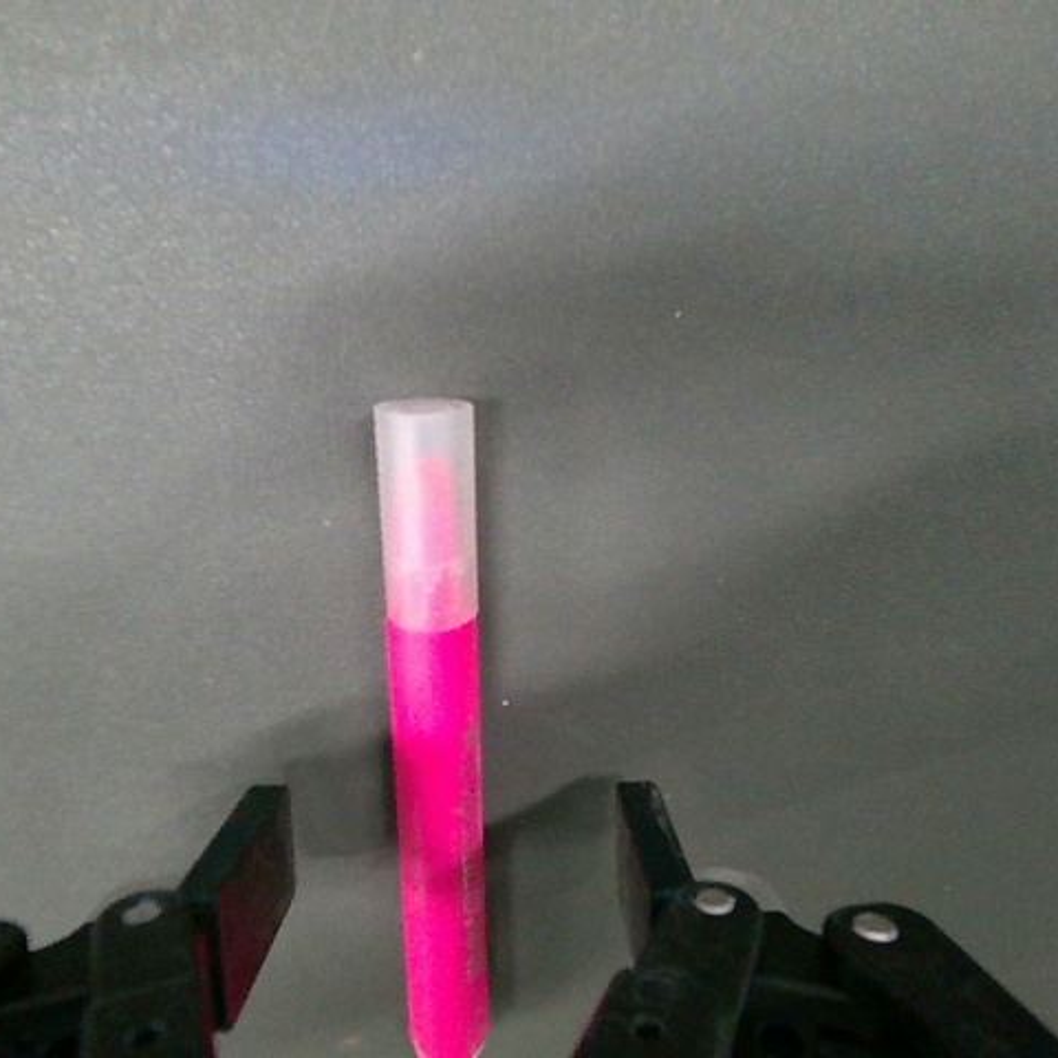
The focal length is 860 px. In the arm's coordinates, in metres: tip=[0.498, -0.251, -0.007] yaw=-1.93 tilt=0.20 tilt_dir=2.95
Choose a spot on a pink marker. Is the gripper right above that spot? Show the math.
Pink marker: pixel (437, 750)
Going straight down, the gripper lands at: (455, 861)
Error right in the image ~ -0.001 m
Error up in the image ~ 0.029 m
Image right, in the arm's axes = (cos(yaw), sin(yaw)) = (cos(-1.93), sin(-1.93)) = (-0.352, -0.936)
Image up, in the arm's axes = (-sin(yaw), cos(yaw)) = (0.936, -0.352)
Move = error right * image right + error up * image up = -0.001 * (-0.352, -0.936) + 0.029 * (0.936, -0.352) = (0.027, -0.009) m
Goal = tip + move = (0.498, -0.251) + (0.027, -0.009) = (0.525, -0.260) m
Distance to move = sqrt(0.027**2 + (-0.009)**2) = 0.028 m
Lined up (within 0.02 m)? 0.028 >= 0.02, so no
